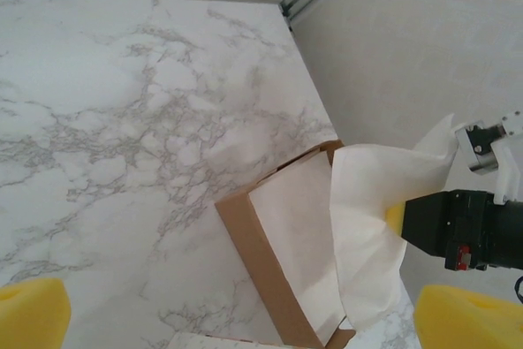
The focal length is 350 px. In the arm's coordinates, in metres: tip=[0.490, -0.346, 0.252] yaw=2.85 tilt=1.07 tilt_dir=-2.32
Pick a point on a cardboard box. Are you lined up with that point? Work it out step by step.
Cardboard box: at (235, 208)
Going straight down, the gripper lands at: (54, 317)
Offset right in the image ≈ 0.149 m
Offset up in the image ≈ 0.115 m
Image right, in the arm's axes = (cos(yaw), sin(yaw)) = (cos(2.85), sin(2.85)) = (-0.958, 0.287)
Image up, in the arm's axes = (-sin(yaw), cos(yaw)) = (-0.287, -0.958)
Move = offset right × image right + offset up × image up = 0.149 × (-0.958, 0.287) + 0.115 × (-0.287, -0.958) = (-0.176, -0.067) m
Goal = tip + move = (0.490, -0.346) + (-0.176, -0.067) = (0.314, -0.413) m
Length of the move = √((-0.176)² + (-0.067)²) = 0.188 m
Lined up (within 0.02 m)? 0.188 ≥ 0.02, so no
